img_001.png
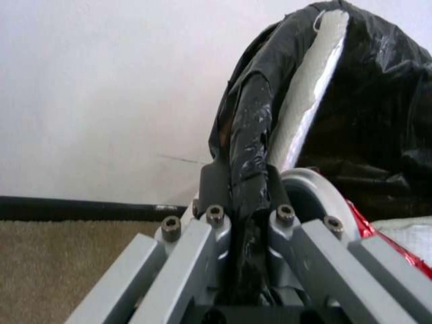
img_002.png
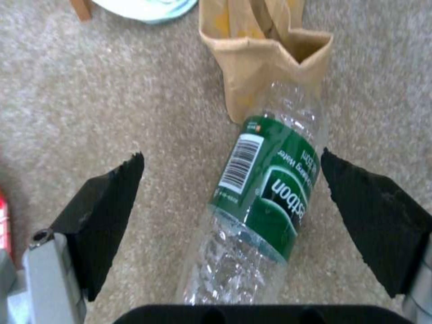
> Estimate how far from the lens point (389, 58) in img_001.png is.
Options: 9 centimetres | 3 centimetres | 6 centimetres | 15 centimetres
15 centimetres
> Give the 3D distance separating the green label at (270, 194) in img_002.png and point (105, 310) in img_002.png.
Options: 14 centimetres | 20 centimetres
14 centimetres
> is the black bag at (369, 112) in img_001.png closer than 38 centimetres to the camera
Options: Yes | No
Yes
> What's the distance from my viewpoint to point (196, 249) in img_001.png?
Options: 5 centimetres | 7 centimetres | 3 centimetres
7 centimetres
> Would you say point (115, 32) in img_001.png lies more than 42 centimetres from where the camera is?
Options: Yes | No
No
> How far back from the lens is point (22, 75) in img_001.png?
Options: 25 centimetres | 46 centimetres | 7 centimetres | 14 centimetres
25 centimetres
